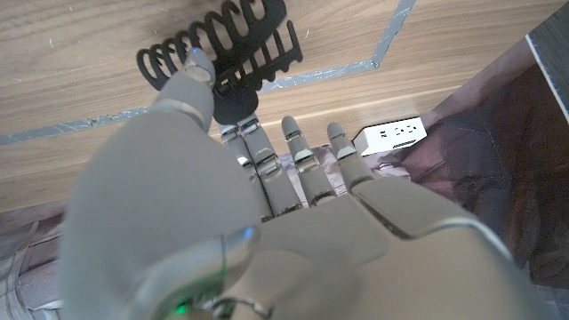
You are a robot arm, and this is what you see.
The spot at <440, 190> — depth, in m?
0.511
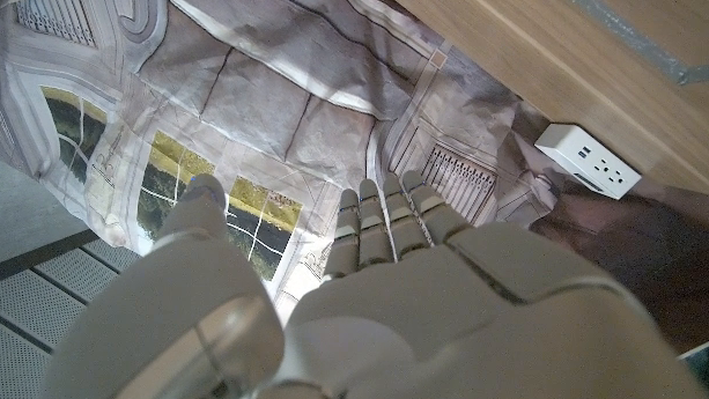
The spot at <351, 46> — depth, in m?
0.511
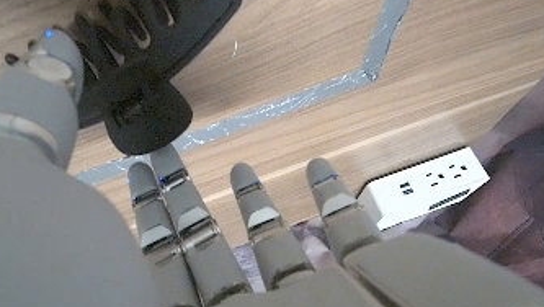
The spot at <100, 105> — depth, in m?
0.143
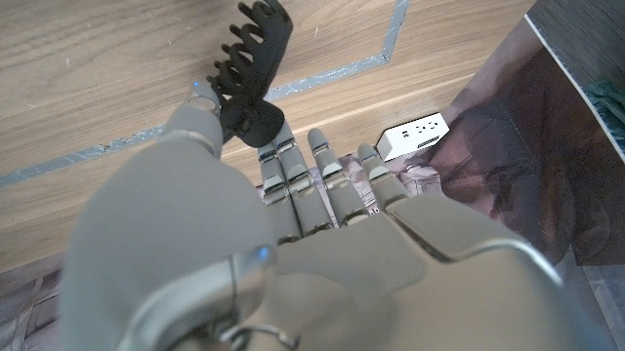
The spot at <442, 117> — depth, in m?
0.538
